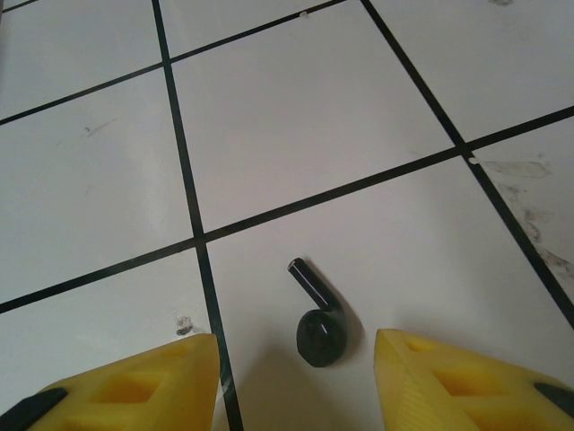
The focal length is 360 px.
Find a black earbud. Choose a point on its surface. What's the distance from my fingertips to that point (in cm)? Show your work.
Where the fingertips would meet: pixel (294, 350), depth ≈ 9.3 cm
Black earbud: pixel (324, 327), depth ≈ 10.2 cm
Ahead = object depth - fingertip depth = 10.2 - 9.3 = 0.9 cm
Right of the fingertips ≈ 0.9 cm
Down from the fingertips ≈ -0.3 cm
Distance = sqrt(ahead^2 + right^2 + down^2) = sqrt(0.9^2 + 0.9^2 + (-0.3)^2) = 1.3 cm
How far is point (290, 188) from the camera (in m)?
0.13
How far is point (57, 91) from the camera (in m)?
0.18
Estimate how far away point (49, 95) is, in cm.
17.8
